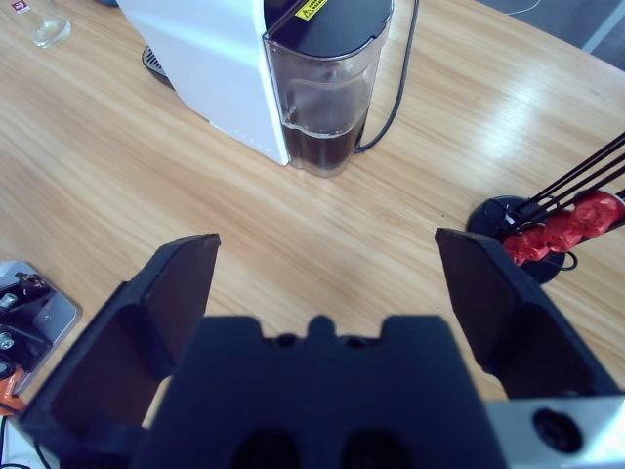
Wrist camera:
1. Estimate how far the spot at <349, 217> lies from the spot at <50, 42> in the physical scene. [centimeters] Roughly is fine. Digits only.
56
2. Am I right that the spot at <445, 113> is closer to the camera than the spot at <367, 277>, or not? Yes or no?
no
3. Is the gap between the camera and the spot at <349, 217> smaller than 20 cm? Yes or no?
no
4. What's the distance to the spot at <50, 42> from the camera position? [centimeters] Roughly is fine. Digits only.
44
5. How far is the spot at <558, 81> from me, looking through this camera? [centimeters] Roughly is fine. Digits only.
41
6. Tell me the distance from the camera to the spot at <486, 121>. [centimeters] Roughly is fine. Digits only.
39
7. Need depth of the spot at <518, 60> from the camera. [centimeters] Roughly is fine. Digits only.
42
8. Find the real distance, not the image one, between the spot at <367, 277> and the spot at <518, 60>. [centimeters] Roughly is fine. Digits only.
40
